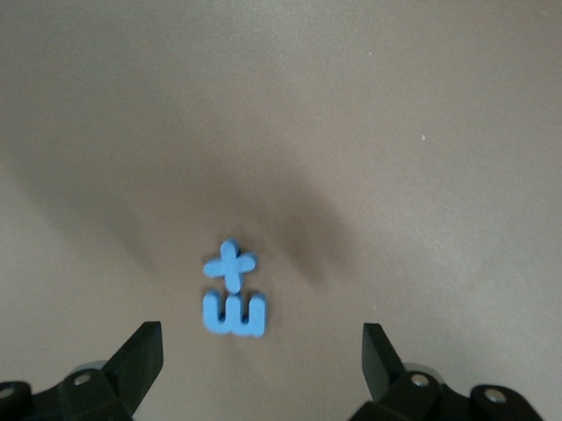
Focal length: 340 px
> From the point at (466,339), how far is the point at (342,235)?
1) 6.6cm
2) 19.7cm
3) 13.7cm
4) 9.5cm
4
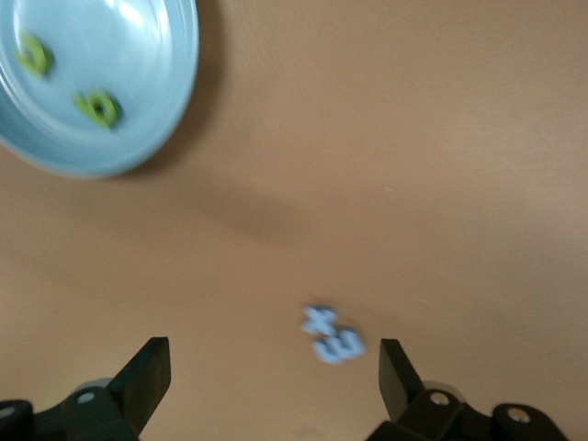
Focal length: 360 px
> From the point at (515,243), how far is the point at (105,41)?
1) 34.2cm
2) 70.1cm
1
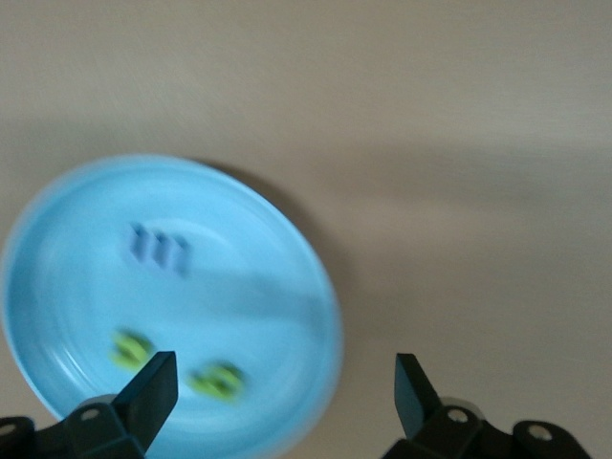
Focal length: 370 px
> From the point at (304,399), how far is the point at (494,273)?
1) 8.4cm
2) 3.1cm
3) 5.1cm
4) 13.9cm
4
